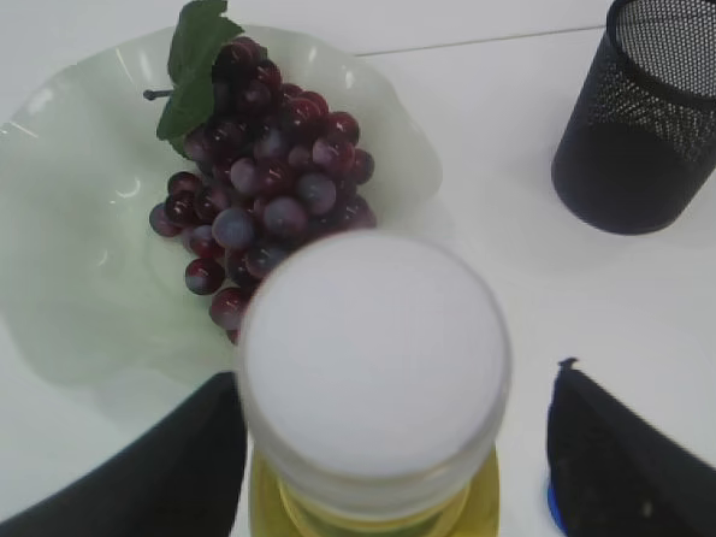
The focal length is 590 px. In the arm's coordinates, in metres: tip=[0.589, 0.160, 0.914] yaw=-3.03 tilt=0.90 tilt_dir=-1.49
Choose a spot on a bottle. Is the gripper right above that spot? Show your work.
Bottle: pixel (376, 354)
Where the gripper would land: (396, 413)
Gap right in the image ≈ -0.006 m
Gap up in the image ≈ -0.004 m
Image right, in the arm's axes = (cos(yaw), sin(yaw)) = (cos(-3.03), sin(-3.03)) = (-0.994, -0.111)
Image up, in the arm's axes = (-sin(yaw), cos(yaw)) = (0.111, -0.994)
Move = gap right · image right + gap up · image up = -0.006 · (-0.994, -0.111) + (-0.004) · (0.111, -0.994) = (0.006, 0.005) m
New position = tip + move = (0.589, 0.160) + (0.006, 0.005) = (0.595, 0.165) m
Distance to move = √(0.006² + 0.005²) = 0.008 m
Lined up (within 0.02 m)? 0.008 < 0.02, so yes
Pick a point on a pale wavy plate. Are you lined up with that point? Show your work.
Pale wavy plate: pixel (98, 301)
Where the gripper would land: (396, 413)
Gap right in the image ≈ -0.136 m
Gap up in the image ≈ 0.094 m
Image right, in the arm's axes = (cos(yaw), sin(yaw)) = (cos(-3.03), sin(-3.03)) = (-0.994, -0.111)
Image up, in the arm's axes = (-sin(yaw), cos(yaw)) = (0.111, -0.994)
Move = gap right · image right + gap up · image up = -0.136 · (-0.994, -0.111) + 0.094 · (0.111, -0.994) = (0.146, -0.078) m
New position = tip + move = (0.589, 0.160) + (0.146, -0.078) = (0.735, 0.082) m
Distance to move = √(0.146² + (-0.078)²) = 0.166 m
Lined up (within 0.02 m)? 0.166 ≥ 0.02, so no
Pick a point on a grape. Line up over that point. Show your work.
Grape: pixel (205, 273)
Where the gripper would land: (396, 413)
Gap right in the image ≈ -0.084 m
Gap up in the image ≈ 0.103 m
Image right, in the arm's axes = (cos(yaw), sin(yaw)) = (cos(-3.03), sin(-3.03)) = (-0.994, -0.111)
Image up, in the arm's axes = (-sin(yaw), cos(yaw)) = (0.111, -0.994)
Move = gap right · image right + gap up · image up = -0.084 · (-0.994, -0.111) + 0.103 · (0.111, -0.994) = (0.095, -0.093) m
New position = tip + move = (0.589, 0.160) + (0.095, -0.093) = (0.684, 0.067) m
Distance to move = √(0.095² + (-0.093)²) = 0.133 m
Already lined up (within 0.02 m)? 0.133 ≥ 0.02, so no
